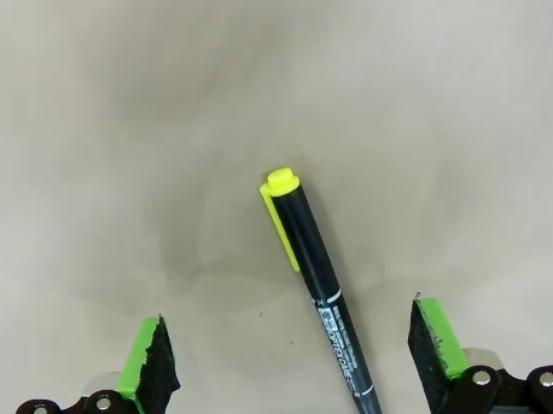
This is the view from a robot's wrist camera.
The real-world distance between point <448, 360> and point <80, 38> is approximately 15 cm.
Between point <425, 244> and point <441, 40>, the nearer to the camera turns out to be point <441, 40>.
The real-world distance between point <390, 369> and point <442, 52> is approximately 13 cm.
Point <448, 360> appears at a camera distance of 10 cm.
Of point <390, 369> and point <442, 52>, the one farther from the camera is point <390, 369>.
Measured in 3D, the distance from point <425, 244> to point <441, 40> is 7 cm.
